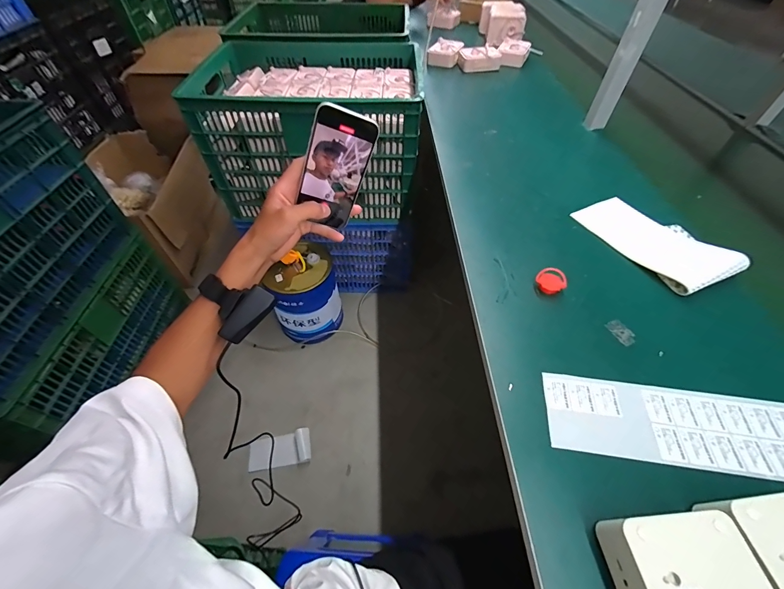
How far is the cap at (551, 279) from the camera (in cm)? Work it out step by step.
Opposite edges: (535, 281), (567, 281)
True size across the view ≈ 5.2 cm
Apparent size = 567 - 535 = 32 px
Focal length ≈ 330 px
Distance from the camera = focal length × true size / apparent size = 330 × 5.2 / 32 = 53.6 cm
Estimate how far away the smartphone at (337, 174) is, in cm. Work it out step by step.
Opposite edges: (359, 114), (319, 222)
True size across the view ≈ 14.1 cm
Apparent size = √((359 - 319)² + (222 - 114)²) = 115 px
Distance from the camera = focal length × true size / apparent size = 330 × 14.1 / 115 = 40.5 cm
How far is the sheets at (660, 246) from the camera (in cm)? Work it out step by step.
Opposite edges: (572, 212), (724, 279)
True size across the view ≈ 29.5 cm
Apparent size = √((724 - 572)² + (279 - 212)²) = 166 px
Distance from the camera = focal length × true size / apparent size = 330 × 29.5 / 166 = 58.6 cm
